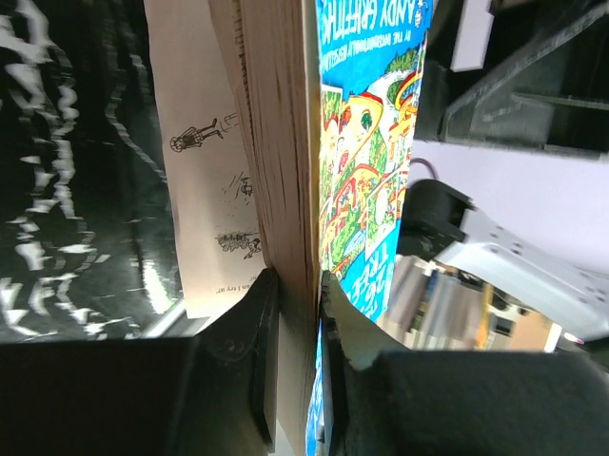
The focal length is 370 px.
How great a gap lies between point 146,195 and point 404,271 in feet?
2.127

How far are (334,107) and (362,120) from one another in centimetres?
2.0

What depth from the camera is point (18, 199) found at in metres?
0.155

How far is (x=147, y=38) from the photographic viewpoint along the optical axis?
0.623 feet

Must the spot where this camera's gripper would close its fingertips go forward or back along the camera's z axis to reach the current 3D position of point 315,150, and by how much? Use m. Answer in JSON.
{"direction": "back", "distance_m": 0.052}

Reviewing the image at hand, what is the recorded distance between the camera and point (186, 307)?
0.263m

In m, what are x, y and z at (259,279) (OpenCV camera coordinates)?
(-0.016, 0.017, 0.127)

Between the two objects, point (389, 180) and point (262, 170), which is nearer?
point (262, 170)

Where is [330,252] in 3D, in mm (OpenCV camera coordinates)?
(10, 8, 144)

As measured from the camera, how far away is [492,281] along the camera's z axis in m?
0.420

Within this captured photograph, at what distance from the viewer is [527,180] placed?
25.58 inches

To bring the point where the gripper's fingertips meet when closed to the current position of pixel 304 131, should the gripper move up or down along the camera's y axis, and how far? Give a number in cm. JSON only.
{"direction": "up", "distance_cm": 4.5}

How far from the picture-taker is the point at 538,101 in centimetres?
16.3

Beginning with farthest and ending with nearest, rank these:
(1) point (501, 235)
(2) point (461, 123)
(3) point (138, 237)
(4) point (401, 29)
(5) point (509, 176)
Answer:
1. (5) point (509, 176)
2. (1) point (501, 235)
3. (3) point (138, 237)
4. (2) point (461, 123)
5. (4) point (401, 29)

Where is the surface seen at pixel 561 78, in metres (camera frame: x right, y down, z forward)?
(0.115, -0.069, 0.164)

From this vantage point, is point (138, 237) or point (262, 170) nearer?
point (262, 170)

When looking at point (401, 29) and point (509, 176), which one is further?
point (509, 176)

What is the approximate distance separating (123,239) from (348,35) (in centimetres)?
16.2

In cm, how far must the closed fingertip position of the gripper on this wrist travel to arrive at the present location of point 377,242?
4.9

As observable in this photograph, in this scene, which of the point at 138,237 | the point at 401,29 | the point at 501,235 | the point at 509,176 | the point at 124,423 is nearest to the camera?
the point at 124,423

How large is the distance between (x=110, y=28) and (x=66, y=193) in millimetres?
80

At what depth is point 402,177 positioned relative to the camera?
0.172m

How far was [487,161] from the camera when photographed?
66.7cm

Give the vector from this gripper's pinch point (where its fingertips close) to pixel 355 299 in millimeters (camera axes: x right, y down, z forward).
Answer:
(26, 14, 33)

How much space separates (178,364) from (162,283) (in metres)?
0.221

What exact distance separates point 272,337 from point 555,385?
7.9cm

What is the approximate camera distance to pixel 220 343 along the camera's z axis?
0.075 metres
